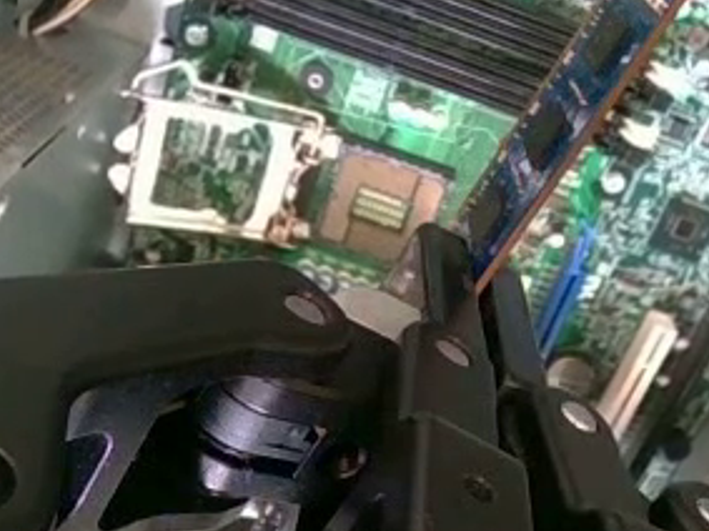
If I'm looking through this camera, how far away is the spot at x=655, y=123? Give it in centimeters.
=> 35
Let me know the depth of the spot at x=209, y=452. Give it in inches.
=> 4
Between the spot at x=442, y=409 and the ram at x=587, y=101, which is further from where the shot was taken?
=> ram at x=587, y=101
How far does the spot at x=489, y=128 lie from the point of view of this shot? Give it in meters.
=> 0.36
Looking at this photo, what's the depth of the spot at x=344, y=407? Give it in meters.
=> 0.12
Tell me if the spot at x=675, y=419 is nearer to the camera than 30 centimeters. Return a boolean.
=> false
